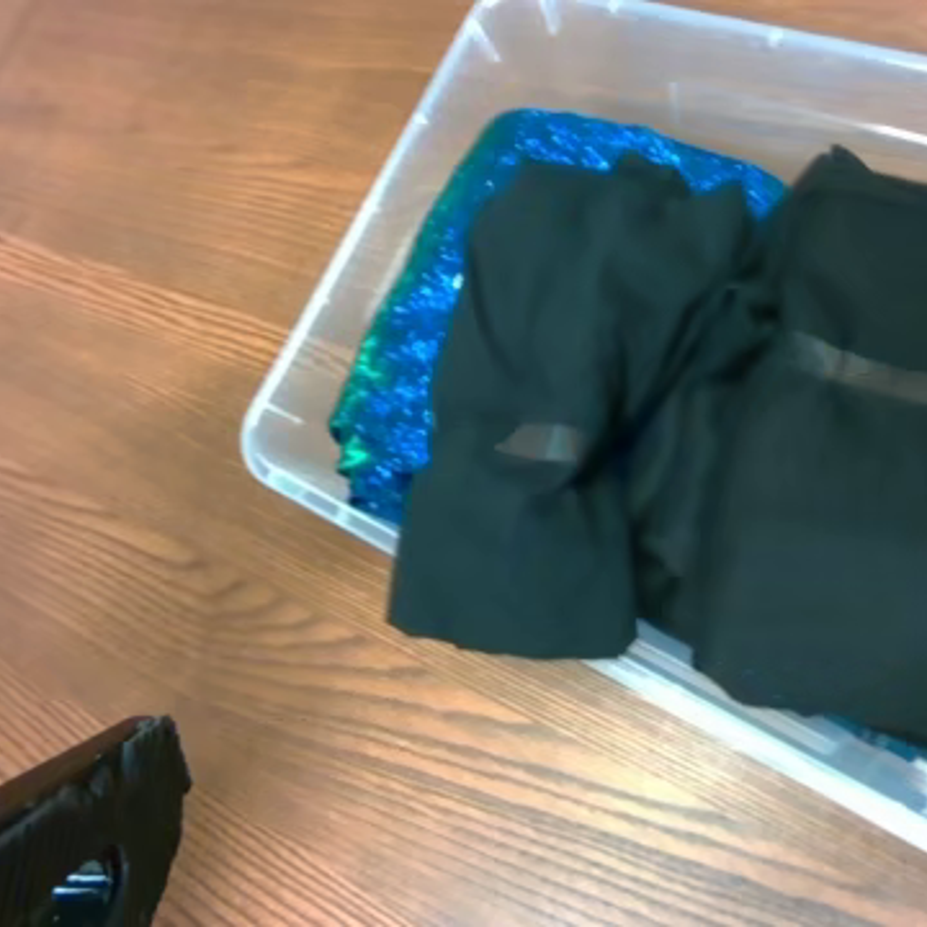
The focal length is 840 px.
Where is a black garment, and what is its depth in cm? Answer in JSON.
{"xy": [590, 320], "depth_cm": 30.5}
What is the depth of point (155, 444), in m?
0.59
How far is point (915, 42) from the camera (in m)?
0.49
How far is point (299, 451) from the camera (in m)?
0.40
